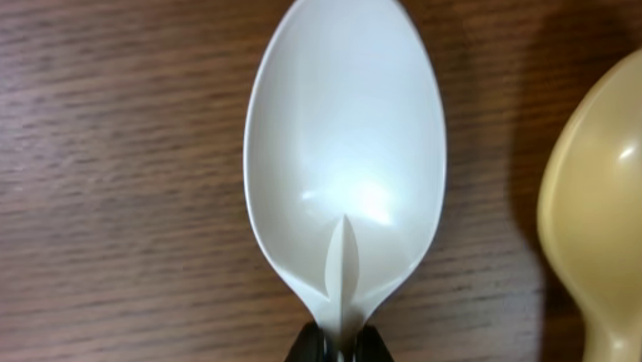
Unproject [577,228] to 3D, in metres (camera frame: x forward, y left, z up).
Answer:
(0.079, -0.052, -0.010)

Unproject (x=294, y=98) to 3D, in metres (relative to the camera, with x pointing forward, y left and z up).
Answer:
(0.081, 0.005, 0.016)

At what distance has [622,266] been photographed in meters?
0.080

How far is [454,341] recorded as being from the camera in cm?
9.7

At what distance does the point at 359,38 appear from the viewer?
7.8cm

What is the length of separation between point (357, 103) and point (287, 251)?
3.4cm

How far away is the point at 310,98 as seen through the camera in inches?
3.17

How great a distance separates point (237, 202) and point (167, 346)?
0.135 ft

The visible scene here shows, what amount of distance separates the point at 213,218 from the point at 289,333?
3.3 cm

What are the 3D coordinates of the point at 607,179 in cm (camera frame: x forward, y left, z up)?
(7.6, -5.6, 0.0)

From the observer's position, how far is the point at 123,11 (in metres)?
0.080

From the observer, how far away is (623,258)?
79 millimetres

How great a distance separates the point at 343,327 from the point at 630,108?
0.231 ft

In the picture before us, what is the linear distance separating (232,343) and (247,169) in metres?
0.044

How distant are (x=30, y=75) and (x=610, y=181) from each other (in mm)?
116

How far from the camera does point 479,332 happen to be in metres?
0.097

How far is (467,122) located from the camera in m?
0.084

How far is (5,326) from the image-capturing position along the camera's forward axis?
0.097m
